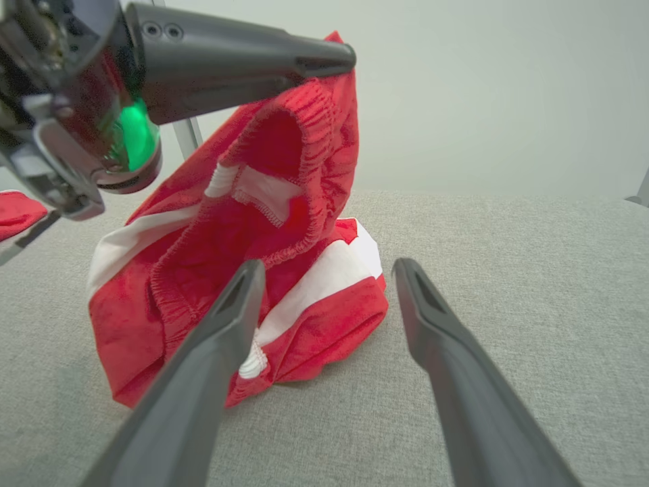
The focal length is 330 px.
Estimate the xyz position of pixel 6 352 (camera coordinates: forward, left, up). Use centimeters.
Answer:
(24.4, 24.7, -8.5)

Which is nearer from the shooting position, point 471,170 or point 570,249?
point 570,249

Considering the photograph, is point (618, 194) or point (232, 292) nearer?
point (232, 292)

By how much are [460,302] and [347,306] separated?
0.098m

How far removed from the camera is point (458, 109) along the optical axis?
1.992ft

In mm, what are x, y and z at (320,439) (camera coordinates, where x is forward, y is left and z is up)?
(176, 2, -105)

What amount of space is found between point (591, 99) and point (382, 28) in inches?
14.38

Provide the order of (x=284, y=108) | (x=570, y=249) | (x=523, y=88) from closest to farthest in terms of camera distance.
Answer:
(x=284, y=108)
(x=570, y=249)
(x=523, y=88)

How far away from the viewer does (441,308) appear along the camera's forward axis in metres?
0.083

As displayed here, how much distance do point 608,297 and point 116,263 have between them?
332 millimetres

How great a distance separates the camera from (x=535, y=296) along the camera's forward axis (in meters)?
0.249

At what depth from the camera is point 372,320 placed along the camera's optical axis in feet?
0.690

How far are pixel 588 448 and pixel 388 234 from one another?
0.697 feet

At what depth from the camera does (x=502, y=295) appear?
9.92 inches

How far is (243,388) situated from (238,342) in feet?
0.390

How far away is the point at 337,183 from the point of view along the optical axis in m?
0.146

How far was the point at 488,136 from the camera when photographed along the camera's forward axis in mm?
618

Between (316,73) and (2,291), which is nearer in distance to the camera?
(316,73)

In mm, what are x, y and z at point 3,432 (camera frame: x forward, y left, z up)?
(198, 205, -121)

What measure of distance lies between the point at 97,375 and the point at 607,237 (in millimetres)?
442

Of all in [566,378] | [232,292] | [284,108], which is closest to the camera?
[232,292]

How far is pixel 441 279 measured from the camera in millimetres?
268

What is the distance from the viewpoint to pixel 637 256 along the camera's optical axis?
286 millimetres
